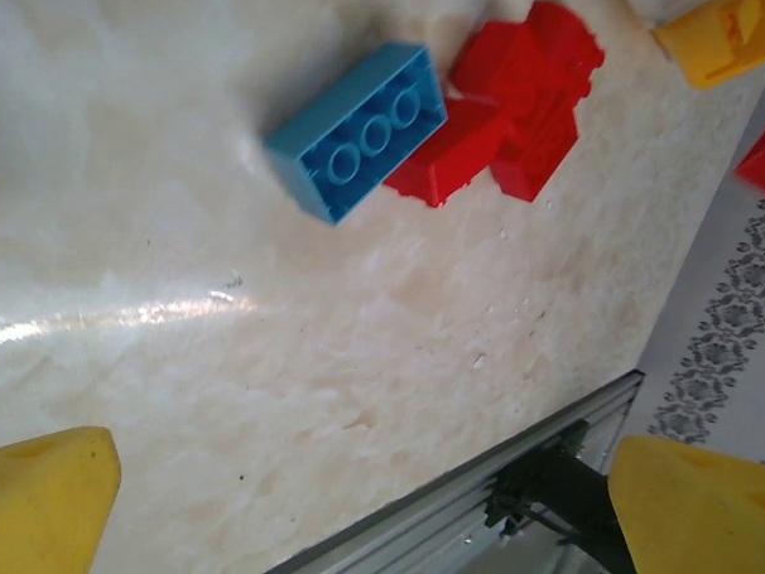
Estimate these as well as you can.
Next target the blue lego: what gripper-frame move gets the fingertips there? Round it. Answer: Left by 0 in, up by 2 in, forward by 4 in.
